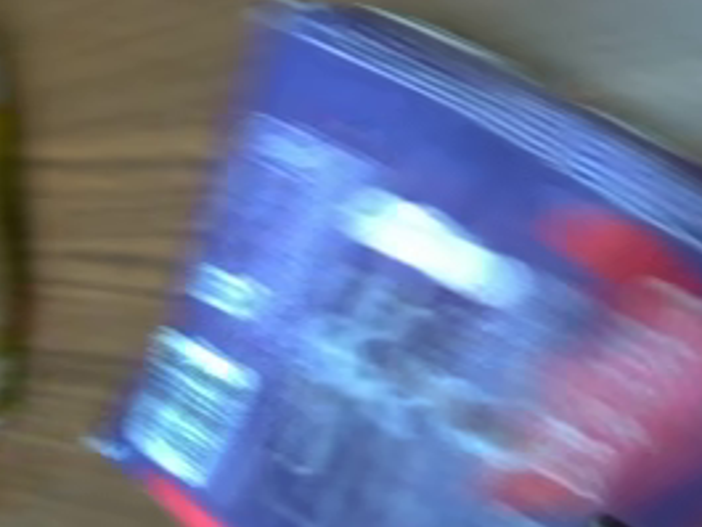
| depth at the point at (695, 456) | 6.1 inches |
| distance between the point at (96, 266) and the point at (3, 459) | 3.5 inches |
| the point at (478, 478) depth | 6.6 inches |
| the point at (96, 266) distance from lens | 10.9 inches |
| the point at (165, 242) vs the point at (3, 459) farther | the point at (3, 459) |
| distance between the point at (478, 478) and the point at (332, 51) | 3.5 inches |
